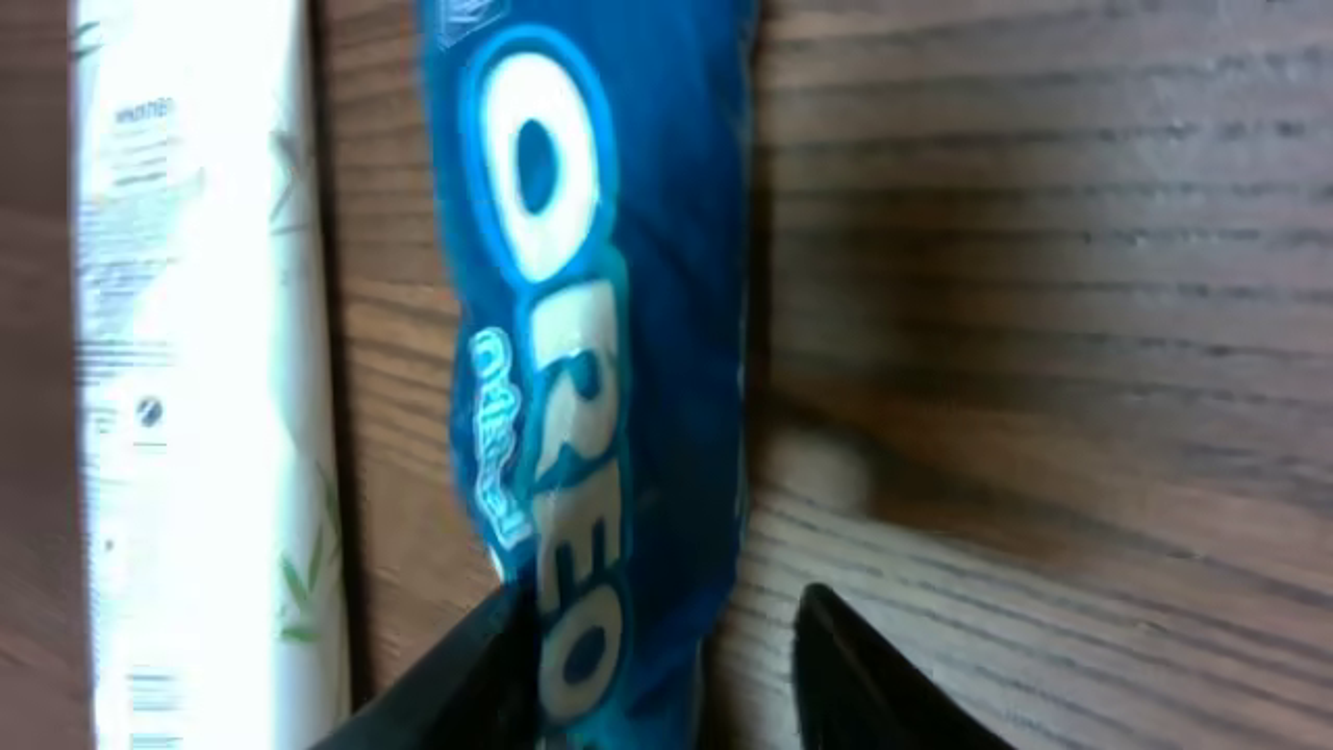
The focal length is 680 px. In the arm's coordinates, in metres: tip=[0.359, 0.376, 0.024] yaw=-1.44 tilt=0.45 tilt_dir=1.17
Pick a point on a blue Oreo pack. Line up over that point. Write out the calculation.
Blue Oreo pack: pixel (590, 90)
Where the gripper would land: (658, 619)
Offset right in the image ≈ -0.010 m
Offset up in the image ≈ 0.070 m
Image right, in the arm's axes = (cos(yaw), sin(yaw)) = (cos(-1.44), sin(-1.44)) = (0.130, -0.991)
Image up, in the arm's axes = (-sin(yaw), cos(yaw)) = (0.991, 0.130)
Move = offset right × image right + offset up × image up = -0.010 × (0.130, -0.991) + 0.070 × (0.991, 0.130) = (0.068, 0.019) m
Goal = tip + move = (0.359, 0.376) + (0.068, 0.019) = (0.427, 0.395) m
Distance to move = √(0.068² + 0.019²) = 0.071 m
Lined up to begin with (within 0.02 m)? 0.071 ≥ 0.02, so no
